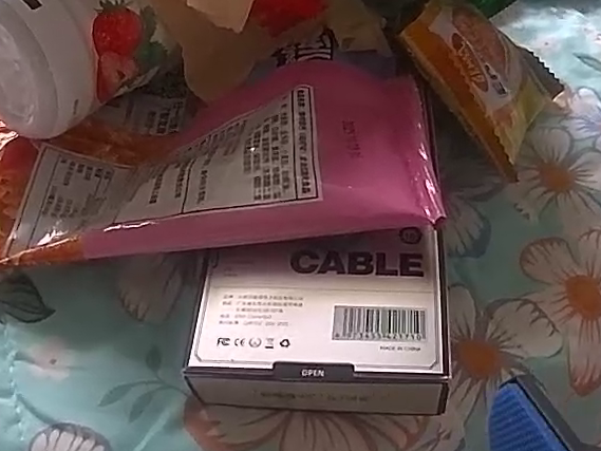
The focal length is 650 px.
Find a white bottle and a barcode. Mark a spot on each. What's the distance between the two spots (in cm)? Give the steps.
White bottle: pixel (56, 40), depth: about 21.9 cm
Barcode: pixel (355, 321), depth: about 19.1 cm
Gap across the image: about 13.6 cm
Depth gap = 21.9 - 19.1 = 2.8 cm
Straight-line distance = sqrt(gap across the image^2 + depth gap^2) = sqrt(13.6^2 + 2.8^2) = 13.9 cm
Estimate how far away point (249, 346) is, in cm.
19.2
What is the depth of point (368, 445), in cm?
19.7
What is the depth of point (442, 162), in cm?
27.8
